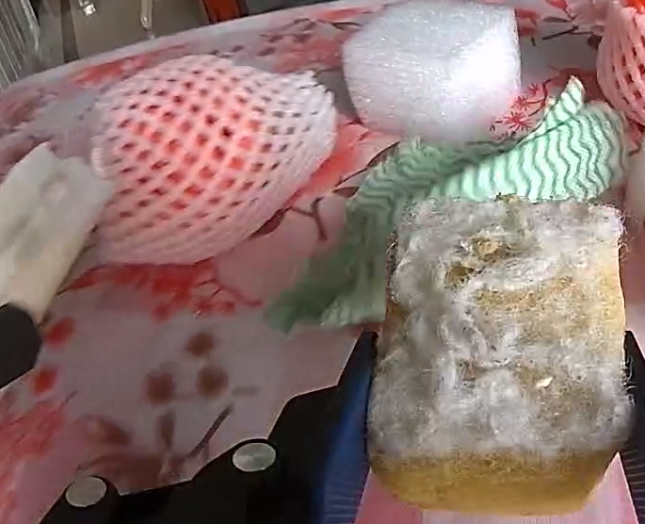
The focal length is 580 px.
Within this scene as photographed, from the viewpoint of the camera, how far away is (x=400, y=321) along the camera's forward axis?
0.368 feet

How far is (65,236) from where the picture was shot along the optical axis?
0.478ft

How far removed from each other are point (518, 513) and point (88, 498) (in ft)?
0.266

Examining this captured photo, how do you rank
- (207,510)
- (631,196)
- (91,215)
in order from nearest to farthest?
(207,510)
(91,215)
(631,196)

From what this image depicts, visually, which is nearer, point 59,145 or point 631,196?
point 631,196

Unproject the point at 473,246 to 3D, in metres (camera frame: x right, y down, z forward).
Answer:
(0.030, -0.003, 0.114)

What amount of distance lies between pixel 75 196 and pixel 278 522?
0.337 ft

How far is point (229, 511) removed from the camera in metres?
0.076

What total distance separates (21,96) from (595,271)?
61.4cm

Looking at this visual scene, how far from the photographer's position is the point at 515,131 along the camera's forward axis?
0.269 m

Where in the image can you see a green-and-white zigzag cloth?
[491, 169]

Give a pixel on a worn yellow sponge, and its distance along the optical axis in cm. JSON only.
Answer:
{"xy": [501, 338], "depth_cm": 10.0}

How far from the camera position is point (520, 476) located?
0.091 m

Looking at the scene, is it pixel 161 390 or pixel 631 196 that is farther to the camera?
pixel 161 390

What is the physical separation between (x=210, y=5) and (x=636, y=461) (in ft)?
5.087

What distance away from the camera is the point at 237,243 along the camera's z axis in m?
0.262

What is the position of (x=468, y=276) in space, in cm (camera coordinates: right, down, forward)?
(2.8, 0.3, 11.0)

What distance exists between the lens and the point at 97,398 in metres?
0.235

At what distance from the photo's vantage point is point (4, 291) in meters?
0.137
